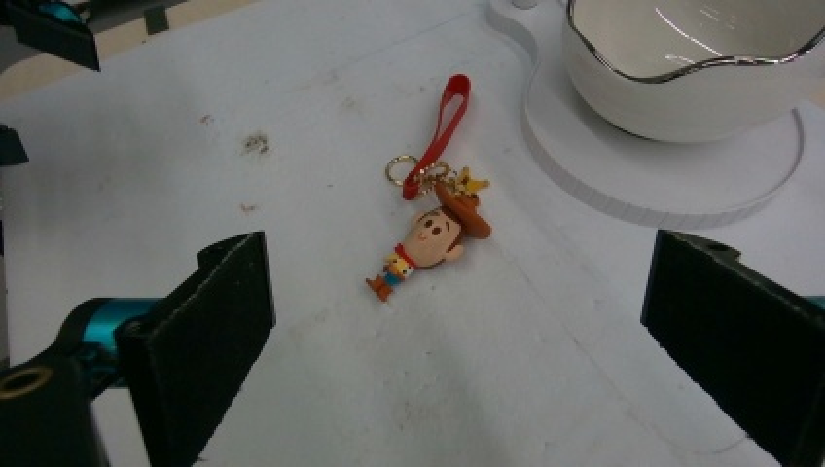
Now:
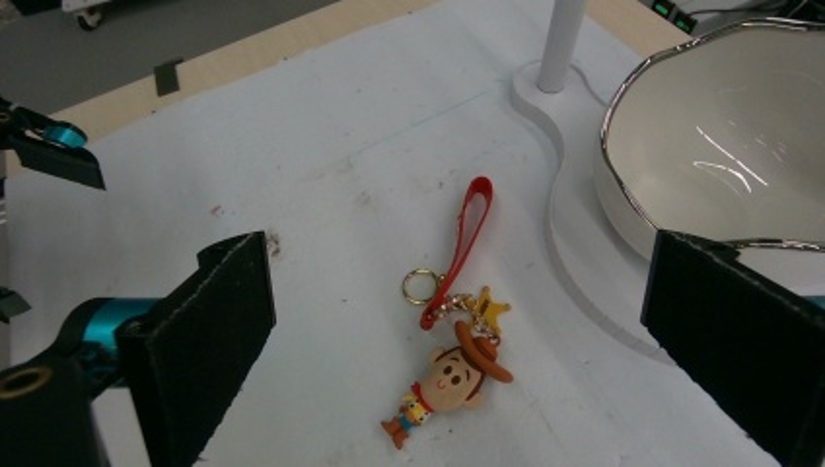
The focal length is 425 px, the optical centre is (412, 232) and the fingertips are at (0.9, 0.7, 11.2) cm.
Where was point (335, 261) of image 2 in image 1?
[321, 154]
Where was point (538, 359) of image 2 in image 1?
[516, 224]
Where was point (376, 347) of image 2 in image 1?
[361, 221]
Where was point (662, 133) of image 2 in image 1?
[626, 20]
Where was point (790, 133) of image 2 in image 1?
[741, 3]
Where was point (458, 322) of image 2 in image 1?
[438, 182]
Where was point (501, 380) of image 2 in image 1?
[480, 236]
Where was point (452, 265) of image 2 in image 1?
[432, 142]
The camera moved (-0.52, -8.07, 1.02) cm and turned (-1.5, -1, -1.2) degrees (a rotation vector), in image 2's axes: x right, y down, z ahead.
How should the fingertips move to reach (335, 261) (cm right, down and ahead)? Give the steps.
Same point in image 1: (321, 154)
Lens distortion: small
With the camera's turn undone = (321, 154) rotated by (1.5, 1, 1.2) degrees = (330, 141)
Disparity in y = 141 − 261 = -120 px
Pixels from centre = 141 − 232 = -91 px
Depth = (focal length × move down − pixels from centre × move ahead) / disparity = (425 × (-8.07) − (-91) × 1.02) / (-120) = (-3429.75 − (-92.82)) / (-120) = -3336.93 / (-120) = 27.8 cm
Right of the camera = (x − centre x) × depth / focal length = (335 − 412) × 27.8 / 425 = -5.0 cm
Down from the camera = (y − centre y) × depth / focal length = (261 − 232) × 27.8 / 425 = 1.9 cm
Offset = (right, down, depth) − fingertips = (-5.0, 1.9, 27.8) − (0.9, 0.7, 11.2) = (-5.9, 1.2, 16.6) cm
Between the fingers? no
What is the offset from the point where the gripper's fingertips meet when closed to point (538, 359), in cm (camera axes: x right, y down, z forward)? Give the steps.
Same point in image 1: (516, 224)
Lens distortion: small
With the camera's turn undone = (516, 224) rotated by (1.5, 1, 1.2) degrees = (524, 215)
Disparity in y = 215 − 359 = -144 px
Pixels from centre = 215 − 232 = -17 px
Depth = (focal length × move down − pixels from centre × move ahead) / disparity = (425 × (-8.07) − (-17) × 1.02) / (-144) = (-3429.75 − (-17.34)) / (-144) = -3412.41 / (-144) = 23.7 cm
Right of the camera = (x − centre x) × depth / focal length = (538 − 412) × 23.7 / 425 = 7.0 cm
Down from the camera = (y − centre y) × depth / focal length = (359 − 232) × 23.7 / 425 = 7.1 cm
Offset = (right, down, depth) − fingertips = (7.0, 7.1, 23.7) − (0.9, 0.7, 11.2) = (6.1, 6.4, 12.5) cm
Between the fingers? no
